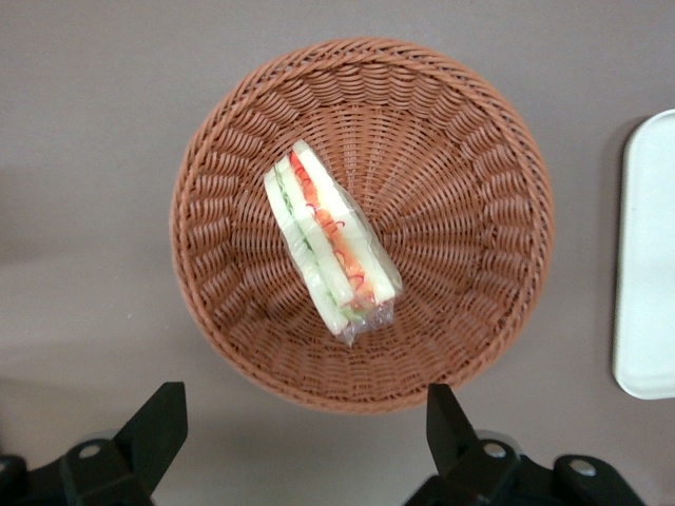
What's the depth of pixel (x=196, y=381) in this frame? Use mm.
404 millimetres

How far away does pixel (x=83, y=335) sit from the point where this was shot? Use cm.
39.3 centimetres

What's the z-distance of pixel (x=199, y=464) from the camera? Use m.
0.427 metres

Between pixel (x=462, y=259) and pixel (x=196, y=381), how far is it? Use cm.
28.0 centimetres

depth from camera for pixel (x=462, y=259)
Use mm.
356 millimetres

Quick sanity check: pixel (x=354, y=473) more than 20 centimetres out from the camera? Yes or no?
Yes

